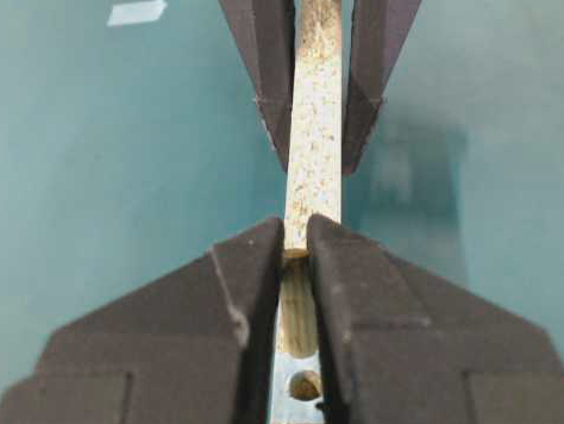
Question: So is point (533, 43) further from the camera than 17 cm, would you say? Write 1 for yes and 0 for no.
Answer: 1

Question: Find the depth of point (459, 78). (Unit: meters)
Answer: It's about 0.37 m away.

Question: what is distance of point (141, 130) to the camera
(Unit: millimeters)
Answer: Depth: 334 mm.

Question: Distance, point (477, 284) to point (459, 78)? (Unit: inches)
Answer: About 5 in.

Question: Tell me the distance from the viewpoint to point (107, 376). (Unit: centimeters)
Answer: Maybe 8 cm.

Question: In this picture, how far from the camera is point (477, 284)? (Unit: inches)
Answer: It's about 11 in away.

